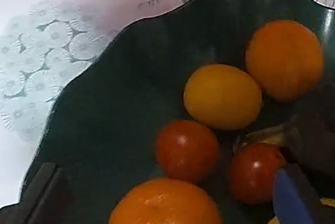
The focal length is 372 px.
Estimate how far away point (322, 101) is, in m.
0.13
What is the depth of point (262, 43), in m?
0.17
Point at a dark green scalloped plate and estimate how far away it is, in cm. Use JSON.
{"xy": [95, 91], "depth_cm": 17.1}
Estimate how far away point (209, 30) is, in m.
0.19
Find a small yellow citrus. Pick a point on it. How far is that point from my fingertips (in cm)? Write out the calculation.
Where the fingertips would meet: pixel (165, 173), depth ≈ 13.1 cm
Small yellow citrus: pixel (221, 95), depth ≈ 16.5 cm
Forward = object depth − fingertip depth = 16.5 − 13.1 = 3.4 cm
Right of the fingertips ≈ 2.5 cm
Down from the fingertips ≈ -2.6 cm
Total distance = √(forward² + right² + down²) = √(3.4² + 2.5² + (-2.6)²) = 5.0 cm
